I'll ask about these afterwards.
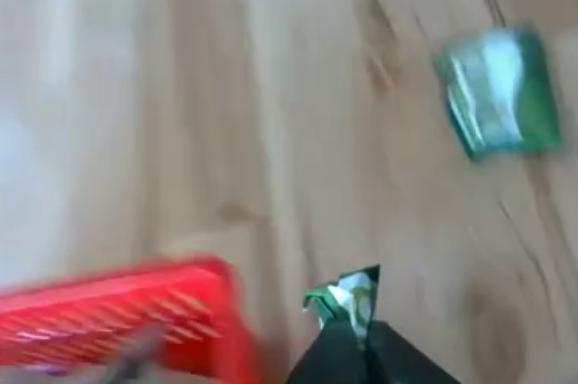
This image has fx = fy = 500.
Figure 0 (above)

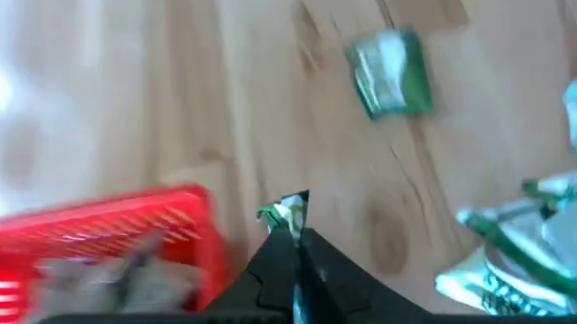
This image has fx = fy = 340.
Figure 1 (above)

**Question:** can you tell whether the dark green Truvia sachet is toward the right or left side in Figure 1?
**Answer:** right

